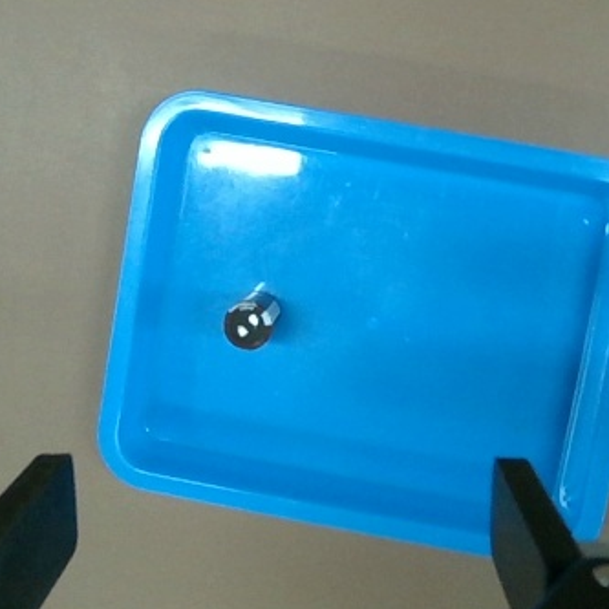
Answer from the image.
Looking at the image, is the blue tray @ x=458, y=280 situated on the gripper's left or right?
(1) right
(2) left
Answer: (1)
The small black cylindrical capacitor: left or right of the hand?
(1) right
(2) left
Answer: (2)
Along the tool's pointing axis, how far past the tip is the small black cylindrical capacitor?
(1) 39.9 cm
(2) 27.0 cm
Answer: (2)
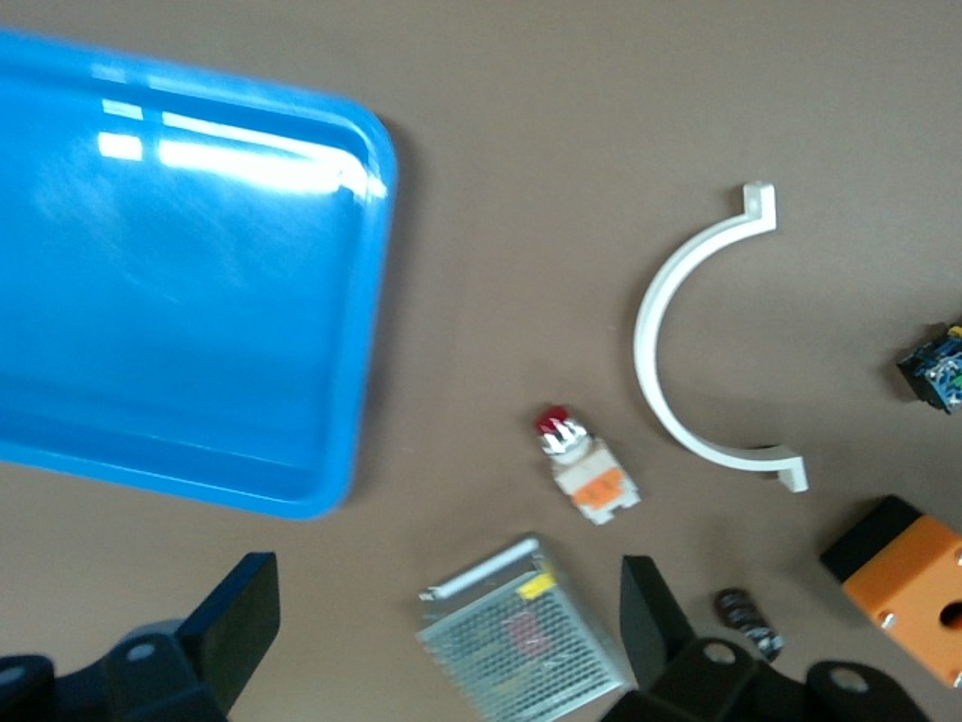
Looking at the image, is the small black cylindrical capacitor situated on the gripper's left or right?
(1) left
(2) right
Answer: (2)
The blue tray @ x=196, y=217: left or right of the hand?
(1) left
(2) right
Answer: (1)
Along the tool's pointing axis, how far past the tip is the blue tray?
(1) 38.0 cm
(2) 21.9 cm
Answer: (2)
